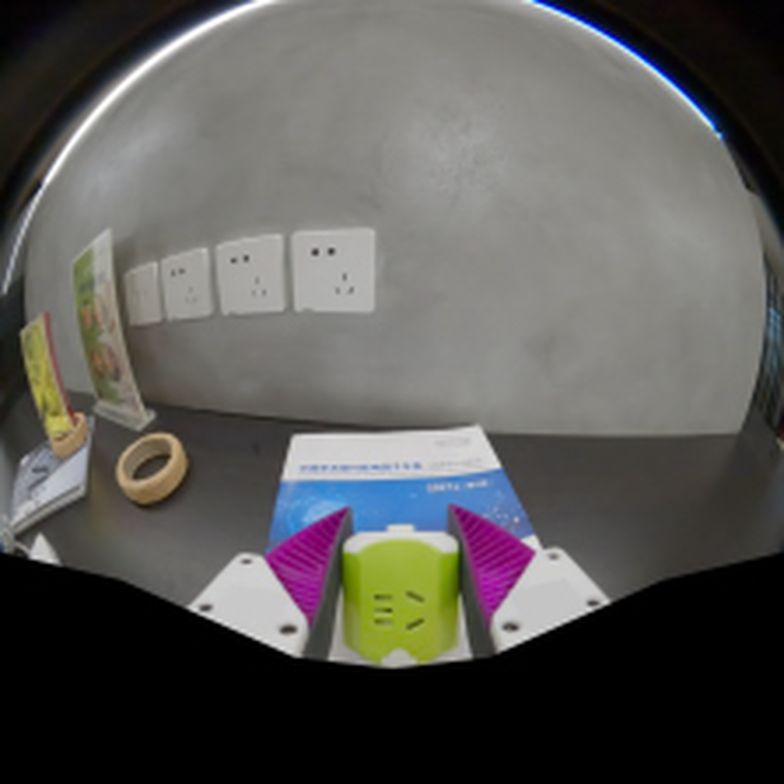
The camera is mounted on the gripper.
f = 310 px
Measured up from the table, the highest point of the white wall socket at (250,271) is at 22.3cm.
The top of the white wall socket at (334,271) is 22.7cm above the table.
